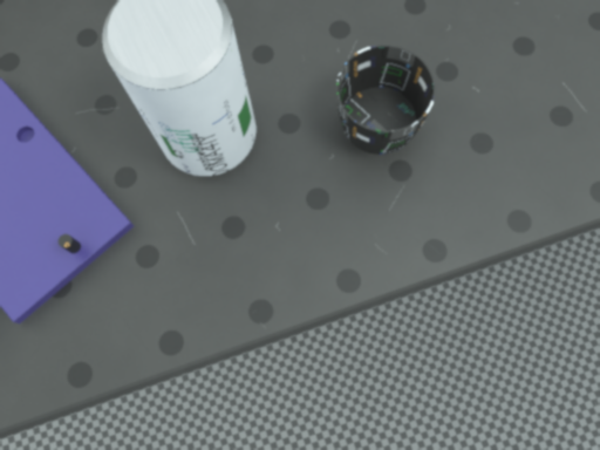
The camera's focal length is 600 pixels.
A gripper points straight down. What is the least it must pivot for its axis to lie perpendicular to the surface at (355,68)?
Approx. 86°
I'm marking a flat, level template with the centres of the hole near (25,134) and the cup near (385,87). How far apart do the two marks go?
Approx. 243mm
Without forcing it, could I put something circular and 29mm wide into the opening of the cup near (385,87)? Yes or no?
Yes
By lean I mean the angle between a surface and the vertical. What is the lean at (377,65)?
Approx. 6°
